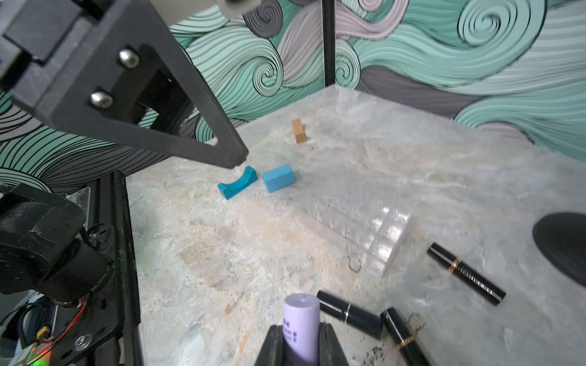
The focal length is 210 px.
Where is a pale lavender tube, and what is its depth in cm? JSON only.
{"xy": [302, 304], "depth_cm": 8.2}
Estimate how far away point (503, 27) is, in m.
0.375
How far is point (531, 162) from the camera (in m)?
0.321
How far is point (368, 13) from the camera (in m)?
0.545
